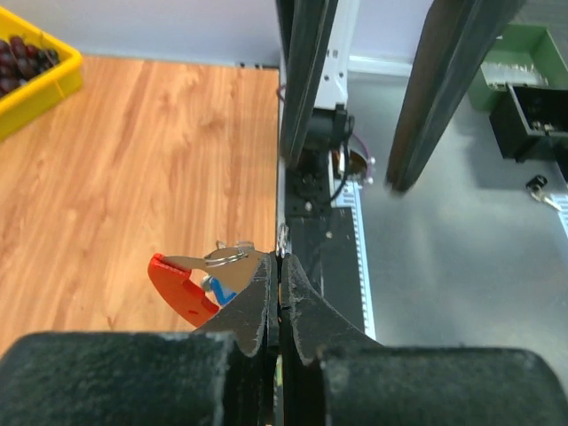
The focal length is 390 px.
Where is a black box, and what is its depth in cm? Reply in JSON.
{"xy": [523, 130], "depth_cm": 62.5}
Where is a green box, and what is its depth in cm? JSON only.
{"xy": [523, 49], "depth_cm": 83.4}
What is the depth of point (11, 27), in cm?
67.3
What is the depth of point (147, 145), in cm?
62.7
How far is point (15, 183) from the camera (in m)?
0.57
